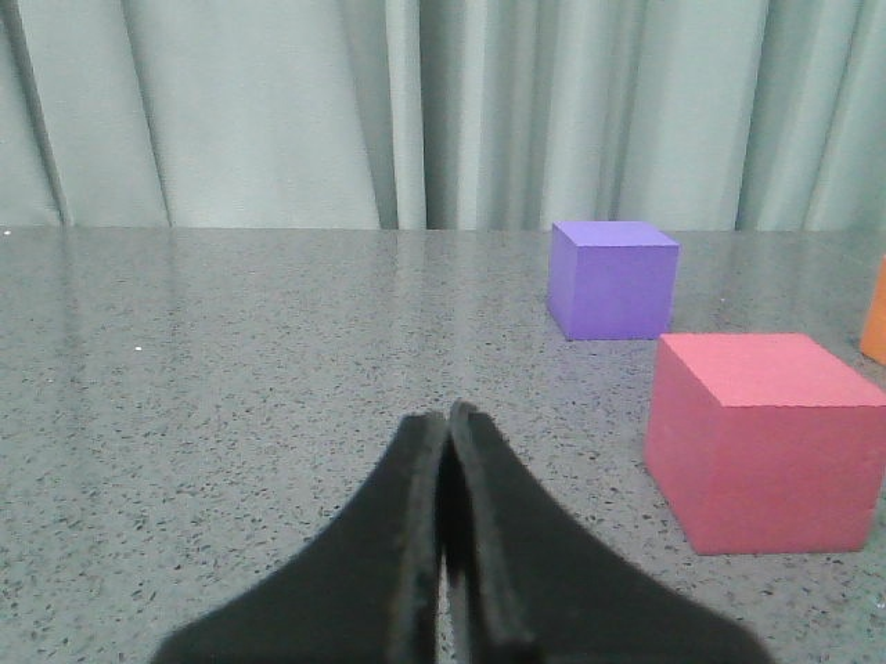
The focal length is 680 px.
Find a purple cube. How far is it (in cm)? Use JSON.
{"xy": [613, 269], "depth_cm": 39.5}
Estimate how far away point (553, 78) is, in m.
0.637
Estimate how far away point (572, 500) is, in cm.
26.4
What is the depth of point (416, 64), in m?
0.608
